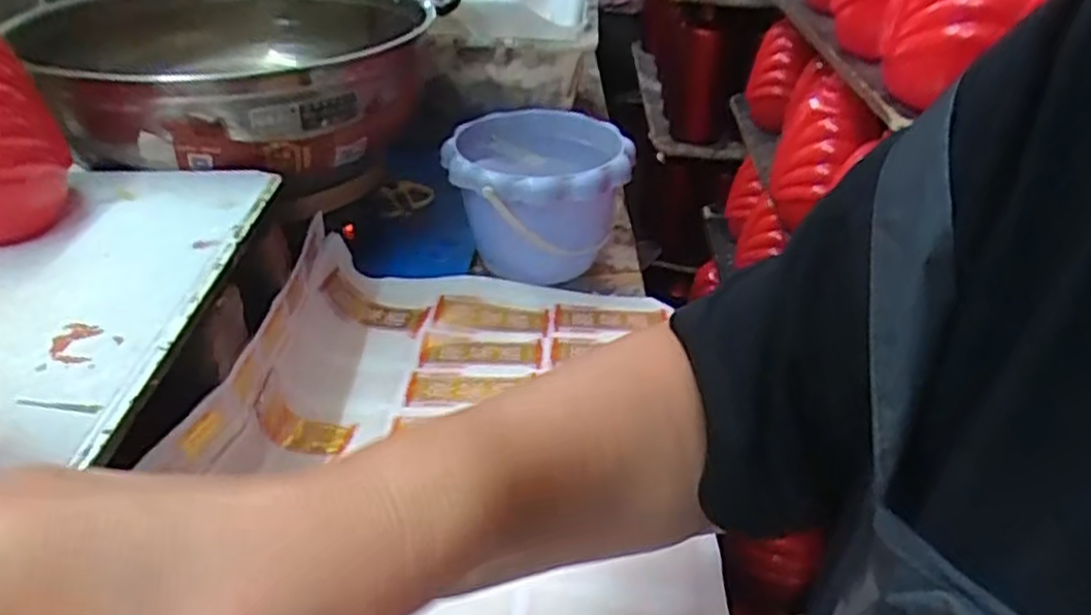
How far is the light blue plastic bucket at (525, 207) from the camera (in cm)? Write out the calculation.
Opposite edges: (441, 164), (635, 164)
Real size ≈ 17.7 cm
Size in the image = 635 - 441 = 194 px
Focal length ≈ 780 px
Depth = focal length · real size / size in the image = 780 · 17.7 / 194 = 71.2 cm
